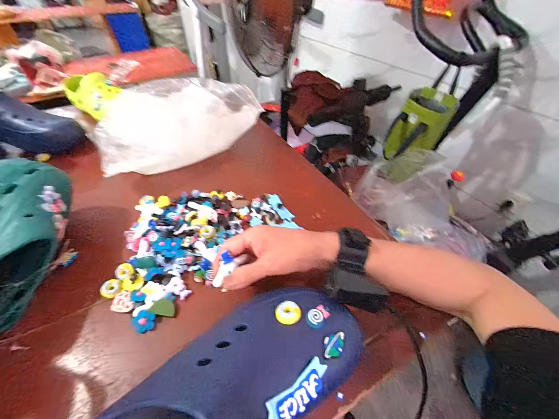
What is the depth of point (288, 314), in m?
0.236
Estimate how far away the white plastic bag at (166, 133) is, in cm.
50.5
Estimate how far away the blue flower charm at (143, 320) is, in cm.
28.9
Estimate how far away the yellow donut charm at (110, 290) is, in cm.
31.5
